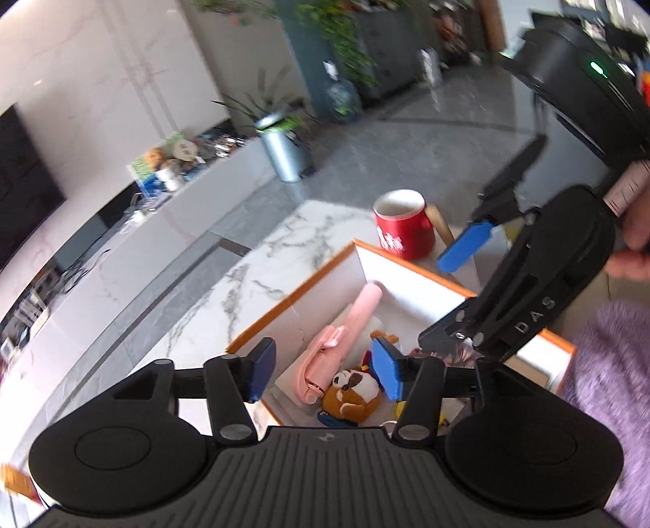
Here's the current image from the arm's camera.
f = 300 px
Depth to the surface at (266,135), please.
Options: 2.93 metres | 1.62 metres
1.62 metres
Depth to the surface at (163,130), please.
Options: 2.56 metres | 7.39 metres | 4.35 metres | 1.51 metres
1.51 metres
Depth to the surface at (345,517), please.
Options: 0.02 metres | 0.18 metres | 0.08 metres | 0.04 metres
0.04 metres
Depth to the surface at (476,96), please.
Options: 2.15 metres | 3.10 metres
2.15 metres
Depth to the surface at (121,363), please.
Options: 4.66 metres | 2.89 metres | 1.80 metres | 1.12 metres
1.12 metres
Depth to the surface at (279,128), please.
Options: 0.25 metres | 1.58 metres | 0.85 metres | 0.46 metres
1.58 metres
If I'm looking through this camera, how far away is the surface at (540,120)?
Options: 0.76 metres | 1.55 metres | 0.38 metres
1.55 metres
